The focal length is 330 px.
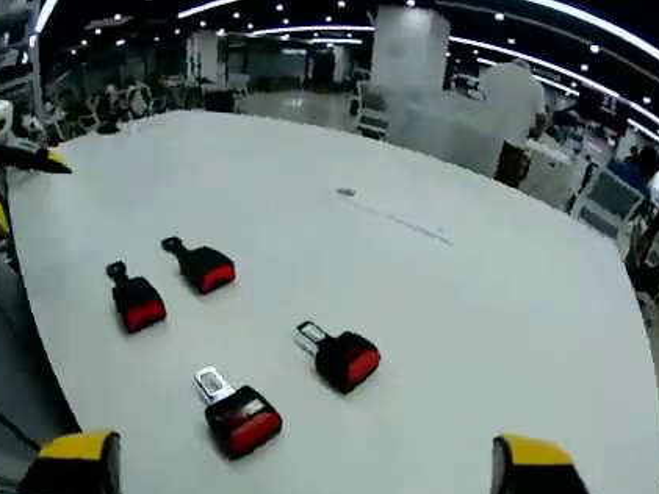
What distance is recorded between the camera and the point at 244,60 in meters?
4.422

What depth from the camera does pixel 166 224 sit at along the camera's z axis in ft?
1.518

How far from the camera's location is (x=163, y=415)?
225 millimetres

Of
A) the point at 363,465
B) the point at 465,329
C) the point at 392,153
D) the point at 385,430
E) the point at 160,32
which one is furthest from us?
the point at 160,32

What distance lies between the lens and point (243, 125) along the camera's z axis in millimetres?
1025

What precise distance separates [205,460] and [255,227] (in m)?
0.346

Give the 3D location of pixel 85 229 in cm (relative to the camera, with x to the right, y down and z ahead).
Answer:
(-38.2, -4.3, 42.4)

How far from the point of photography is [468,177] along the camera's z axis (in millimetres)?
975

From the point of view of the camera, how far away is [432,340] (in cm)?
36.1

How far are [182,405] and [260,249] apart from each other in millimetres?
247

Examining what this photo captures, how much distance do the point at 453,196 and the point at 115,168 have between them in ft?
2.637

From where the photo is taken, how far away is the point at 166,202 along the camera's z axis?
0.522 m

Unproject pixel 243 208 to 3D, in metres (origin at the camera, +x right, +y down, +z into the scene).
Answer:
(-0.140, -0.066, 0.535)

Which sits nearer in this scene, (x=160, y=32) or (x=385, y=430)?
(x=385, y=430)

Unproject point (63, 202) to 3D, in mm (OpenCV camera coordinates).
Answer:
(-501, -108, 485)

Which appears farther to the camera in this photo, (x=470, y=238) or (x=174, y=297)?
(x=470, y=238)

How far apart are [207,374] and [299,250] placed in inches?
9.12

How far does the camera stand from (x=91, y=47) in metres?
3.240

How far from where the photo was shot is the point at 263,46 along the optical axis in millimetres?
4473

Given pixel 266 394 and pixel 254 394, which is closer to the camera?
pixel 254 394

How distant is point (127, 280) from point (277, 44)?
213.66 inches

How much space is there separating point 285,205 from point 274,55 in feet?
16.805

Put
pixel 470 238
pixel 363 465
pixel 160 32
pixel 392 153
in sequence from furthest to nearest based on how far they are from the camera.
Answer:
pixel 160 32
pixel 392 153
pixel 470 238
pixel 363 465
